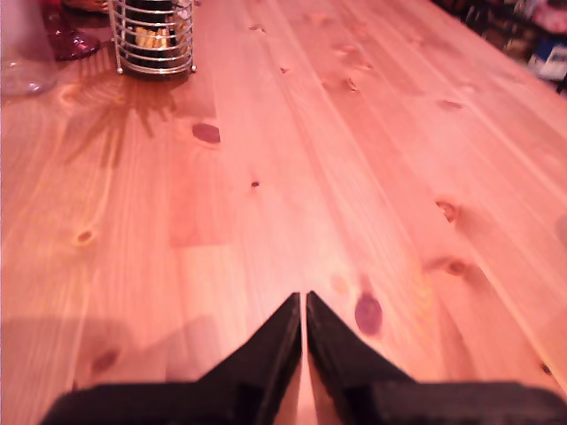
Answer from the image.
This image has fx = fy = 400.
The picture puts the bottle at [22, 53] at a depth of 398 mm.
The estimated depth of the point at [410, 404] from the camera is 54 mm.
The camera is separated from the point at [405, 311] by 273 mm.
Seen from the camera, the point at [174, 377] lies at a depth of 220 mm.
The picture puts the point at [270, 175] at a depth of 362 mm.
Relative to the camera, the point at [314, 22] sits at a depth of 676 mm.
